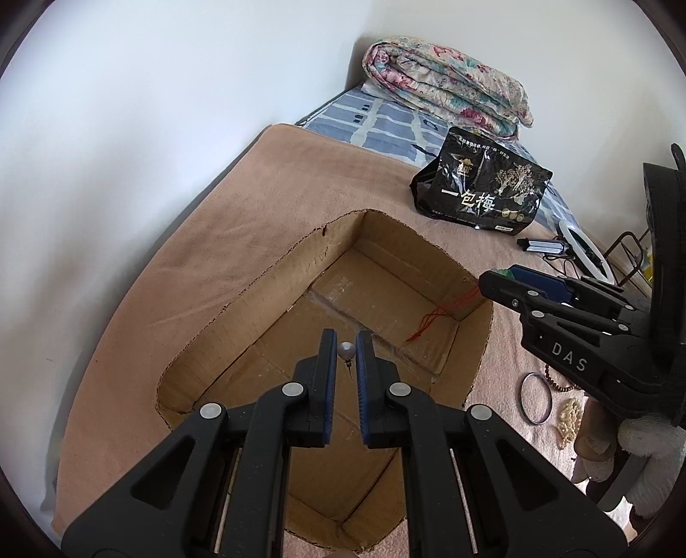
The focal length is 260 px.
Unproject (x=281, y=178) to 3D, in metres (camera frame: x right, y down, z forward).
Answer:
(-0.093, -0.137, 0.371)

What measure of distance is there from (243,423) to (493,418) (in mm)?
74

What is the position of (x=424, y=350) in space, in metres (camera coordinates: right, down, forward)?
(0.079, 0.078, 0.243)

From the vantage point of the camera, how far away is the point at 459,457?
59 mm

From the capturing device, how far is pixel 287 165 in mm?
397

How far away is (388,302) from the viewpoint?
269 mm

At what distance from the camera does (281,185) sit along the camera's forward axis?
0.361 metres

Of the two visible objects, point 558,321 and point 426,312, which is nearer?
point 558,321

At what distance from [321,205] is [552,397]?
1.350 feet

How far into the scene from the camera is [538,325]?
0.095m

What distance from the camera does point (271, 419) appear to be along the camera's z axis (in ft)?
0.203

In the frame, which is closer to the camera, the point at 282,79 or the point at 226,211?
the point at 226,211

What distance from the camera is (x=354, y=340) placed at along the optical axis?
9.24 inches

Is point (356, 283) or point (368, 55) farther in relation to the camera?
point (368, 55)

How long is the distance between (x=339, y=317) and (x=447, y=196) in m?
0.253

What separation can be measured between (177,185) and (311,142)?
26.7cm

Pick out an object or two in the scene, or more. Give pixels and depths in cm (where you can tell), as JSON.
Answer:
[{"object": "bed", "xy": [240, 240], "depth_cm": 28.4}, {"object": "empty box", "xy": [274, 292], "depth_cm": 20.9}, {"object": "pearl earring", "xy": [344, 351], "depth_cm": 12.5}, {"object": "bangle", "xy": [536, 399]}]

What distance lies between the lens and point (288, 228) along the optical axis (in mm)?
312
